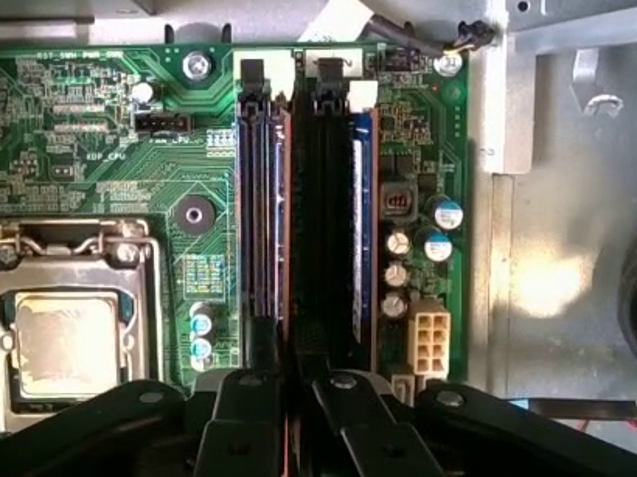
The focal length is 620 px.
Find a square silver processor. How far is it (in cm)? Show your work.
Location: (67, 355)
Endpoints: (67, 292), (67, 398)
Span in the image = 398 − 292 = 106 px
Physical span ≈ 3.3 cm
Depth = focal length × physical span ÷ span in the image = 620 × 3.3 ÷ 106 = 19.3 cm
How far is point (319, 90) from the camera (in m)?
0.16
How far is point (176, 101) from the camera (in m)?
0.18
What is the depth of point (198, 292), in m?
0.18
